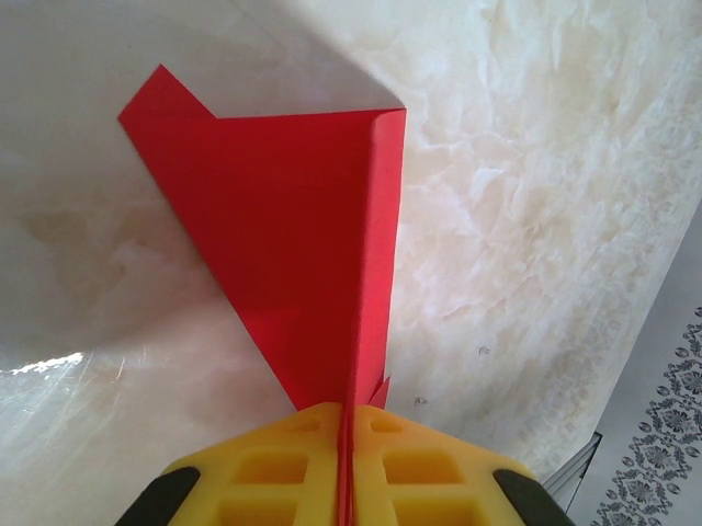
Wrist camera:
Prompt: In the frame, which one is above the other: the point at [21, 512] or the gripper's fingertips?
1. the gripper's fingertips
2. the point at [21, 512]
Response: 1.

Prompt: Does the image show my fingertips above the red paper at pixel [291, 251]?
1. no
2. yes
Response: 1.

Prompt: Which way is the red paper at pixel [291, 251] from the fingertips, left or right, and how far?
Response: Left 1.5 cm

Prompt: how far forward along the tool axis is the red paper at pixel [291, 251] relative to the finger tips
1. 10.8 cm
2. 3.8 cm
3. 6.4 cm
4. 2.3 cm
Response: 2.

